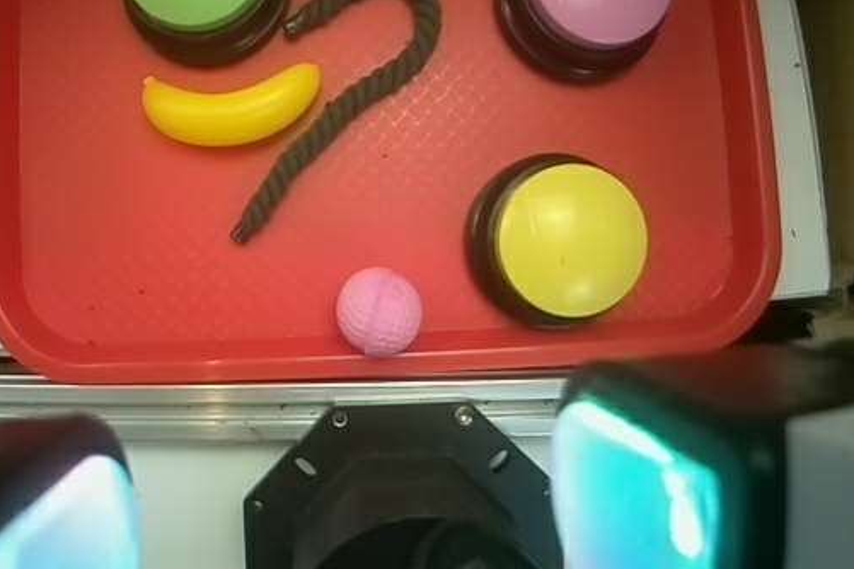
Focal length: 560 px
Moving the center of a region of interest from the pink ball over to the yellow button at pixel (570, 237), is the horizontal move to the right or left?
Answer: Right
If you stood beside the camera facing the same way as the lens, which side is the yellow button at pixel (570, 237) on, right or left?
Answer: Right
